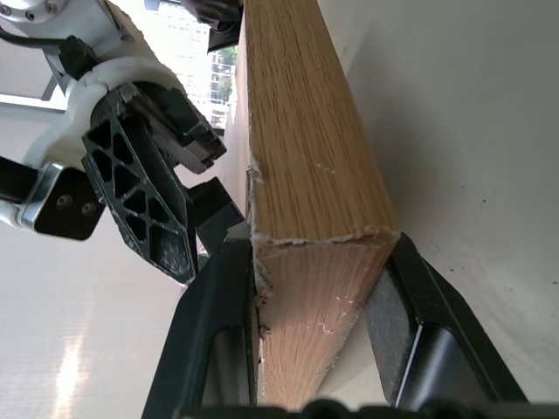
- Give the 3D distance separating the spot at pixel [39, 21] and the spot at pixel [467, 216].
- Approximately 216 mm
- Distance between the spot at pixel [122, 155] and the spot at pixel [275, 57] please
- Approximately 70 mm
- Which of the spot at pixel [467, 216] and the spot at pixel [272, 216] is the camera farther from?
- The spot at pixel [467, 216]
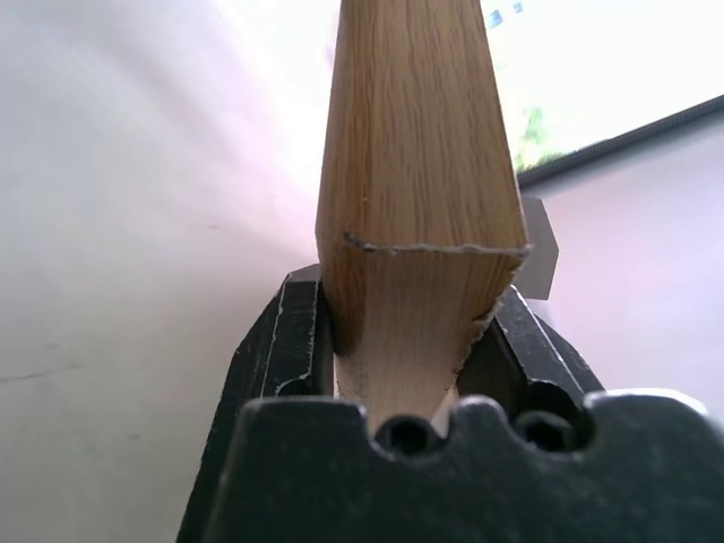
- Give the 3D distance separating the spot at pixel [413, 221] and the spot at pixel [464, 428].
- Approximately 28 mm
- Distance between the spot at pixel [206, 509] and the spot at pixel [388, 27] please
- Approximately 81 mm
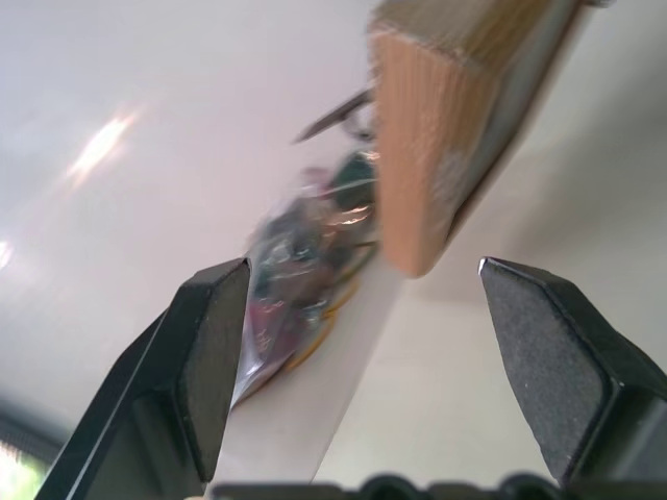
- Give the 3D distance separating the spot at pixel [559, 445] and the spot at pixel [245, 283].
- Approximately 73 mm
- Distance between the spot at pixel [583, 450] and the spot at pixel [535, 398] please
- Approximately 14 mm
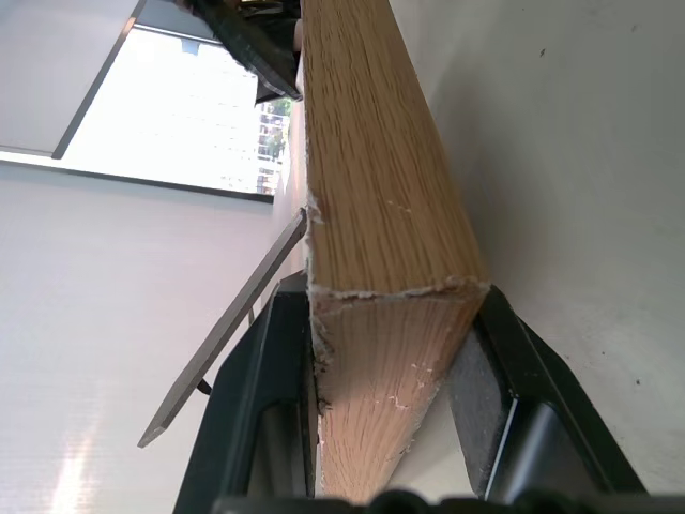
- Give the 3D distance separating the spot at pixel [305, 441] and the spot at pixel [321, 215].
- Approximately 36 mm
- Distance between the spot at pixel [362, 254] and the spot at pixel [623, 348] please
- Approximately 59 mm
